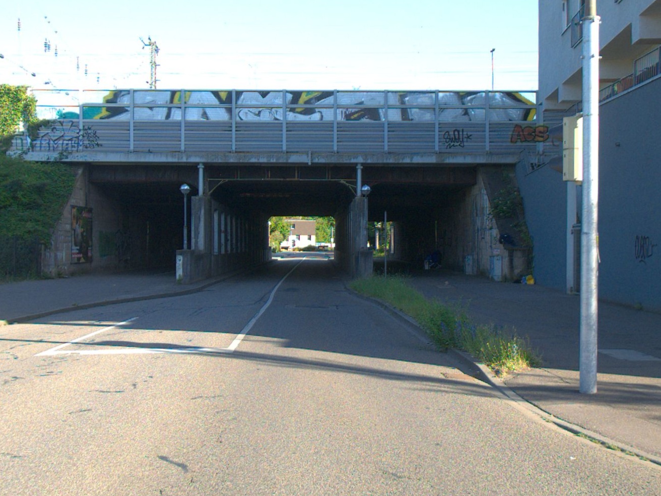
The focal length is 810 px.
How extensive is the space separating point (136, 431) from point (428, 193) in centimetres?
4481

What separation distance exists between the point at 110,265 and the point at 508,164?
22427 millimetres

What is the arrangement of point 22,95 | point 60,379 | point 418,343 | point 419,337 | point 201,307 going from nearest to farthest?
point 60,379 < point 418,343 < point 419,337 < point 201,307 < point 22,95

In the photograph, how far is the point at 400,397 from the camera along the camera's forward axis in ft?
30.0

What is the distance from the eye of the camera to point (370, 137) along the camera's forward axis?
40189mm

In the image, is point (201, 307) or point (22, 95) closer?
point (201, 307)

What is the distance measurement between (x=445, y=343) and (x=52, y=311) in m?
12.7

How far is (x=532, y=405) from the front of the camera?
29.7 feet

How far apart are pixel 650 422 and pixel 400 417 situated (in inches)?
95.9

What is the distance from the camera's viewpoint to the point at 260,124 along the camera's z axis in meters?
40.1

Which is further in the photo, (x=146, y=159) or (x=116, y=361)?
(x=146, y=159)

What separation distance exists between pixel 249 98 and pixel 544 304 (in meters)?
22.0

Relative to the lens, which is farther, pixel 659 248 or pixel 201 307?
pixel 201 307

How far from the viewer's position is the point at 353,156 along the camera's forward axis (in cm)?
3995

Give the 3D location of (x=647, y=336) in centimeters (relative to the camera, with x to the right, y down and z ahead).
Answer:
(572, 152, 1472)

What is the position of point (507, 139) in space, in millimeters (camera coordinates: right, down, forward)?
(8758, -5117, 40245)

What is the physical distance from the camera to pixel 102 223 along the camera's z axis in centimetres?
4404

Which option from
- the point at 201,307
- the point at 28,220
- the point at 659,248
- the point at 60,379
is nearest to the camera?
the point at 60,379

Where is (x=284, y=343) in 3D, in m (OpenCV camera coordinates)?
(-0.79, 1.55, 13.89)

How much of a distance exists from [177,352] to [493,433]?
21.0 feet

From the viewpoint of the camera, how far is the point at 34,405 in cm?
836

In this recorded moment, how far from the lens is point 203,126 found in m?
40.1

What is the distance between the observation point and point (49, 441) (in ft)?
21.9
